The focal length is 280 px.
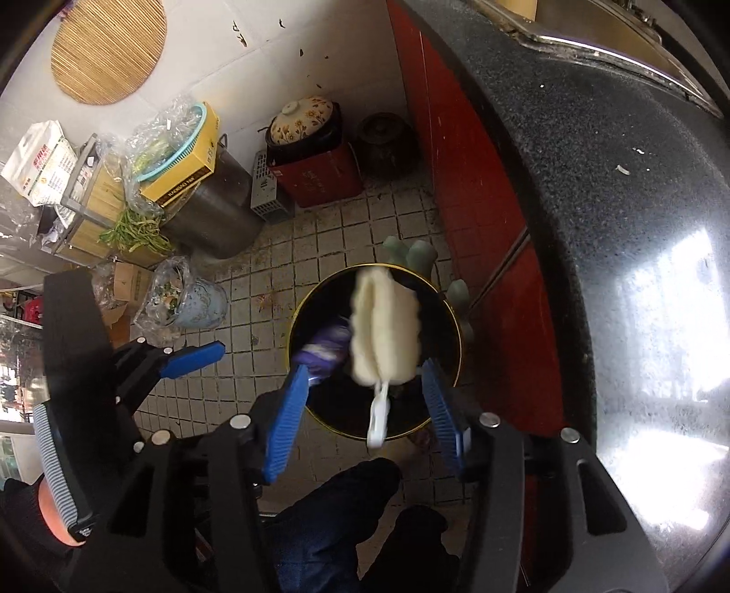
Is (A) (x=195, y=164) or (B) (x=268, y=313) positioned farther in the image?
(B) (x=268, y=313)

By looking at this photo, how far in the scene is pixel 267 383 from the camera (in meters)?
0.913

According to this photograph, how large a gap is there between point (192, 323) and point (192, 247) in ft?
1.036

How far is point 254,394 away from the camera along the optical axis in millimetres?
917

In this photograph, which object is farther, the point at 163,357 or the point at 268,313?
the point at 268,313

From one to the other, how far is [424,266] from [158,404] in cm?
141.2

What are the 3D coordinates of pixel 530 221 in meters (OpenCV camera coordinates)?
(0.076, -0.036, 0.110)

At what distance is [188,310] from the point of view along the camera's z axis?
0.803 meters

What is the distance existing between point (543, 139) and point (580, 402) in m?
0.118

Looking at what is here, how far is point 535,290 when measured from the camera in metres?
0.204

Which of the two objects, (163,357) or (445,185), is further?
(445,185)

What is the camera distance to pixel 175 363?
0.161m

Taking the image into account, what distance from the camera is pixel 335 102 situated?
2.520 feet

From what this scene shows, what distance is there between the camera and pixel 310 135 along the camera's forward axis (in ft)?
2.298

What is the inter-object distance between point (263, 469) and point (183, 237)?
1.012 metres

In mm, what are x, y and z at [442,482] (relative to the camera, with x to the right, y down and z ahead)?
(232, 557, 698)

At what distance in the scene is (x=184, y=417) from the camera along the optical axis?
0.983 m
